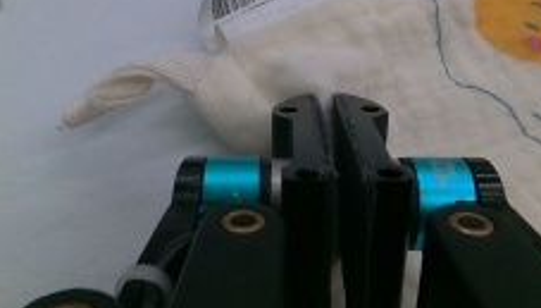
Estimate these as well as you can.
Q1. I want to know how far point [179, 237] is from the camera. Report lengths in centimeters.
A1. 7.5 centimeters

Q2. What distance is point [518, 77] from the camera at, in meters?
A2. 0.132 meters

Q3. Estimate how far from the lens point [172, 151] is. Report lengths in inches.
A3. 4.5 inches

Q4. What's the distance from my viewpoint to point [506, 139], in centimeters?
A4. 12.3 centimeters

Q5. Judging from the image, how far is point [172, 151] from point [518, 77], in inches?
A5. 3.5 inches

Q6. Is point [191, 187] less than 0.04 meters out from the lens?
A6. no

